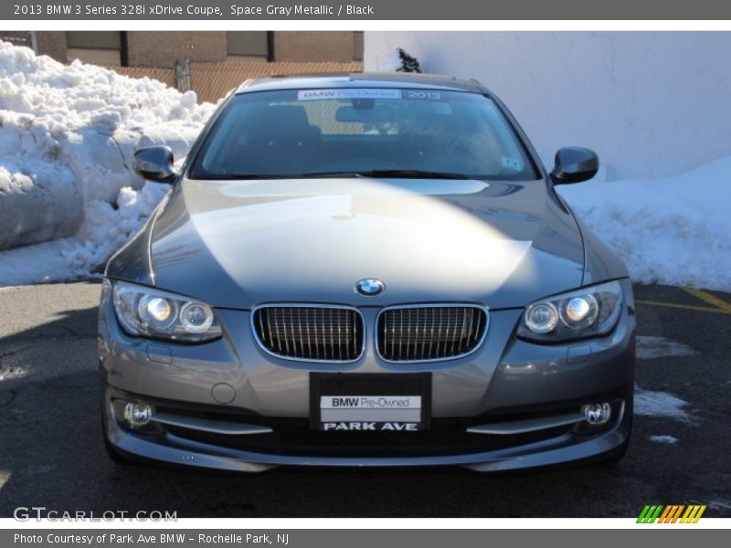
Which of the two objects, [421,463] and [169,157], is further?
[169,157]

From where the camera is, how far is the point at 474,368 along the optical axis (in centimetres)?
330

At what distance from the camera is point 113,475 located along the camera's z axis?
3.97 metres

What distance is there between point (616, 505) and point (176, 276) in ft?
5.88

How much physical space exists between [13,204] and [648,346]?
5.12m

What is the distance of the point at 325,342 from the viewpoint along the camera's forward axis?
334cm

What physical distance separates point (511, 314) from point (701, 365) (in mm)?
2675

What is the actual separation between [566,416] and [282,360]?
993 mm

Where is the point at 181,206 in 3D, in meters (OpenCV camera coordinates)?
(-0.77, -0.28, 4.23)

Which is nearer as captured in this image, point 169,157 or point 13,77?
point 169,157

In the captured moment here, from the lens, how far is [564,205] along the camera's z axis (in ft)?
14.5

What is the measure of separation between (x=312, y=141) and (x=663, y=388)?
2.20 m

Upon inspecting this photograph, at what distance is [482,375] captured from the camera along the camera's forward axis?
10.8 feet

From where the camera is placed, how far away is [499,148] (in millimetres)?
4918

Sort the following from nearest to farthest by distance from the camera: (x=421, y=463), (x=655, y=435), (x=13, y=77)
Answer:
1. (x=421, y=463)
2. (x=655, y=435)
3. (x=13, y=77)

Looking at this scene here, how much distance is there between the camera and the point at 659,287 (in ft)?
26.0

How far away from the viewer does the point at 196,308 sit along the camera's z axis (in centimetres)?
342

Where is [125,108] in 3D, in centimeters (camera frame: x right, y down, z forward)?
(-253, -175, 1067)

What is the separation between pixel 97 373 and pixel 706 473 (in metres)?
3.11

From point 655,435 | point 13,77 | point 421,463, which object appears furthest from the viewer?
point 13,77

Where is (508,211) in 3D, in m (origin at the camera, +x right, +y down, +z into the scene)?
(0.57, -0.25, 4.07)

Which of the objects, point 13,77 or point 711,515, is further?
point 13,77

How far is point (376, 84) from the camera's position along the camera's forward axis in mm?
5379
